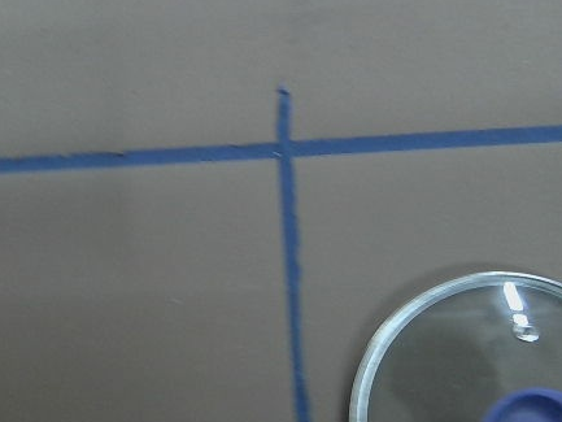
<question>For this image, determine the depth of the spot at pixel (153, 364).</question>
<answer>35.5 cm</answer>
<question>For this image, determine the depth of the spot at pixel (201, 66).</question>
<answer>36.9 cm</answer>
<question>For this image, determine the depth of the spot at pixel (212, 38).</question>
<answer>37.0 cm</answer>
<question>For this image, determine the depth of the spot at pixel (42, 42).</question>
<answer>37.1 cm</answer>
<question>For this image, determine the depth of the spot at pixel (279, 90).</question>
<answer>36.8 cm</answer>
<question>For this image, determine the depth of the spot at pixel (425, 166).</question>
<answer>36.3 cm</answer>
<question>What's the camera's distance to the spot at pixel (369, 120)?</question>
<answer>36.5 cm</answer>
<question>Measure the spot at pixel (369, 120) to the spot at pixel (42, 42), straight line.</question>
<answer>20.7 cm</answer>
